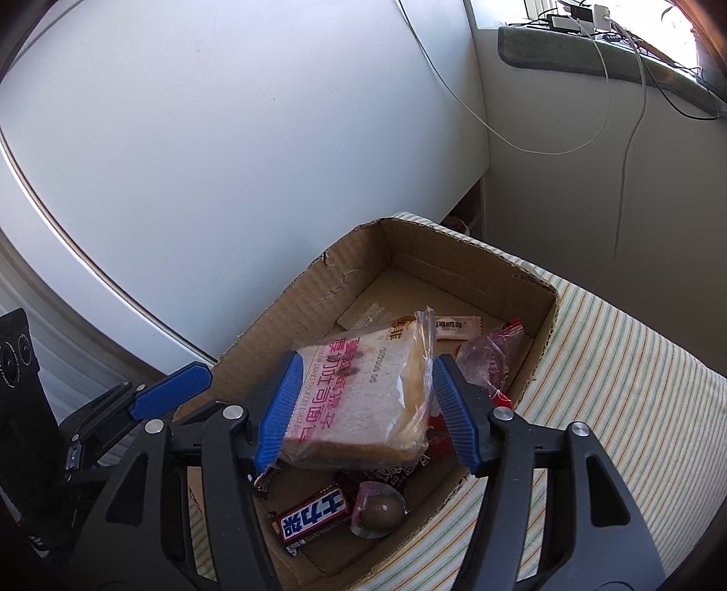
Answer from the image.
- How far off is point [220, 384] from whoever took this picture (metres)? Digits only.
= 0.192
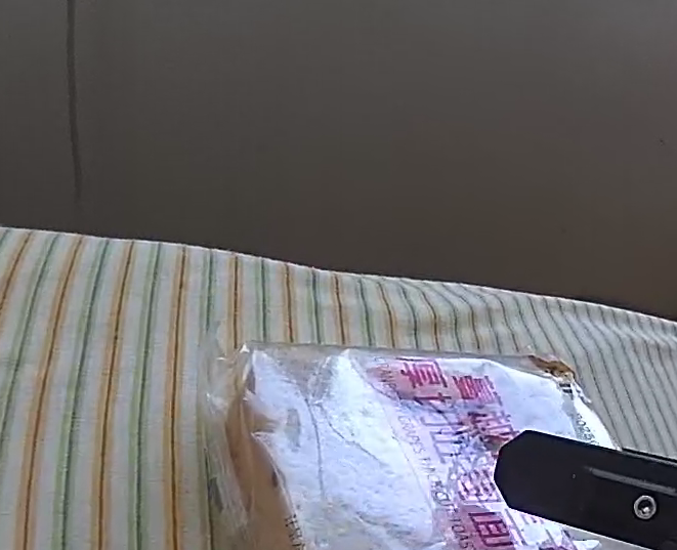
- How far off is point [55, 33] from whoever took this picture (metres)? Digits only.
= 0.464
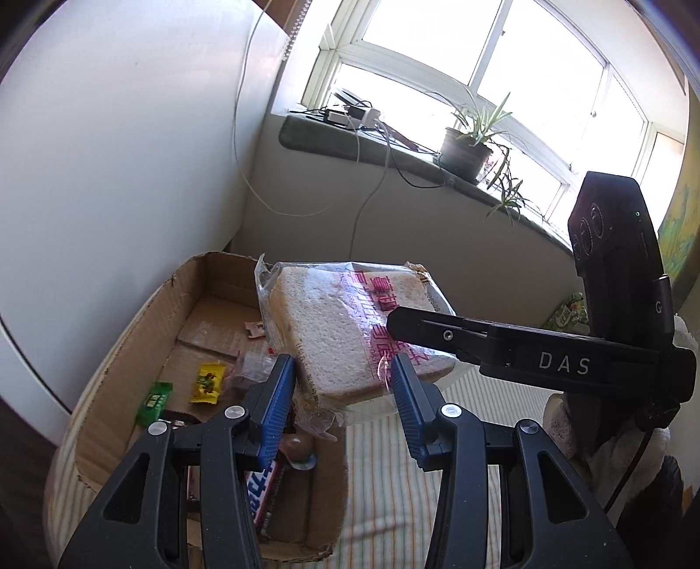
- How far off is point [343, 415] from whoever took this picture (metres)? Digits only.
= 0.118
